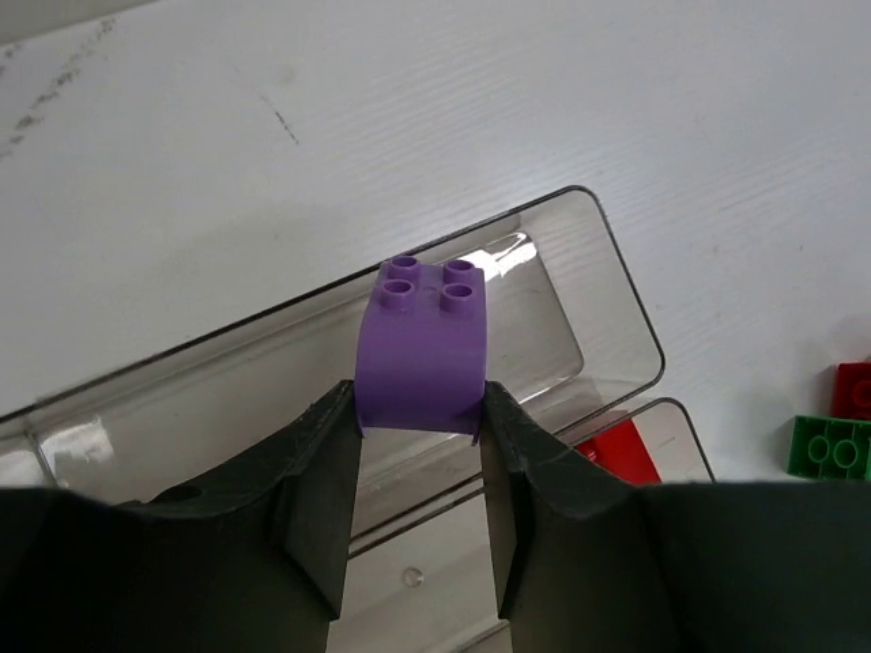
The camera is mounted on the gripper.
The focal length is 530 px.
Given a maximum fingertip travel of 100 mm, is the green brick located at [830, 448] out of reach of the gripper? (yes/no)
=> Yes
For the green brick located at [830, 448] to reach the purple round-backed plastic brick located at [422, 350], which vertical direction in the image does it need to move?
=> Up
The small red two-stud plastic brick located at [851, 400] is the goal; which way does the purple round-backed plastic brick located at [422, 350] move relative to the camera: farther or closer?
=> Farther
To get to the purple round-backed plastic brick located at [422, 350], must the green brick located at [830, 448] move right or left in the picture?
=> Left
